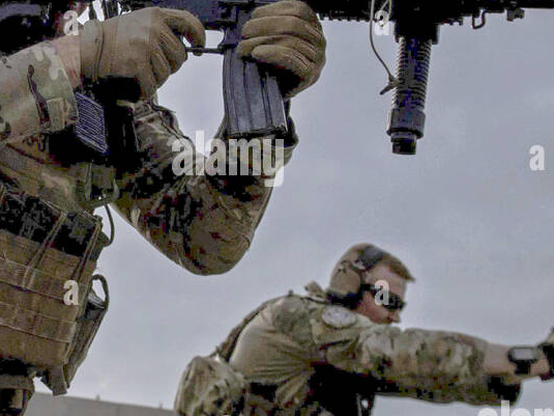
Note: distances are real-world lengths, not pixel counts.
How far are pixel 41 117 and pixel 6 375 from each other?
0.64m

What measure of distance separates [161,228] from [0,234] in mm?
624

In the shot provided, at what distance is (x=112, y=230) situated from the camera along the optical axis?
2717 mm

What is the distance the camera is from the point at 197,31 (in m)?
2.49

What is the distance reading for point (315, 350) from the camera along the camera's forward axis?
513 centimetres

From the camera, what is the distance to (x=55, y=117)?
2.22 metres

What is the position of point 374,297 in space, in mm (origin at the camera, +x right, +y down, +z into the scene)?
(495, 454, 5669)

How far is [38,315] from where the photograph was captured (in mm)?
2511

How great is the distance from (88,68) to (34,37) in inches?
17.1

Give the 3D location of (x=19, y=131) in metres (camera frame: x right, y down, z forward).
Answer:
(-0.52, -0.15, 2.20)

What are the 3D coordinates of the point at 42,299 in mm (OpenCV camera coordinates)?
(-539, 210, 2521)

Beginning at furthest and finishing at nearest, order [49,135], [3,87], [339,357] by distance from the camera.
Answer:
[339,357], [49,135], [3,87]

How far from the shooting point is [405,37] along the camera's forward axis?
2.93m

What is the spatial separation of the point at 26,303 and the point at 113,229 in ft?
1.10

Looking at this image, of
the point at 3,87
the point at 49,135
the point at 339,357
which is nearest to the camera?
the point at 3,87

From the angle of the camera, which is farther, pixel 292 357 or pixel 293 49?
pixel 292 357

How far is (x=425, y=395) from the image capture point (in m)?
5.18

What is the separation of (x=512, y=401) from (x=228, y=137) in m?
2.93

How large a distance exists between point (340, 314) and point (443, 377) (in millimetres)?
545

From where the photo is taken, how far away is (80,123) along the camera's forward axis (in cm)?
255

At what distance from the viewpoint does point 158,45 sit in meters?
2.35

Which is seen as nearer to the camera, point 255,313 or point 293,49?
point 293,49

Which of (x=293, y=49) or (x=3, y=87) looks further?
(x=293, y=49)
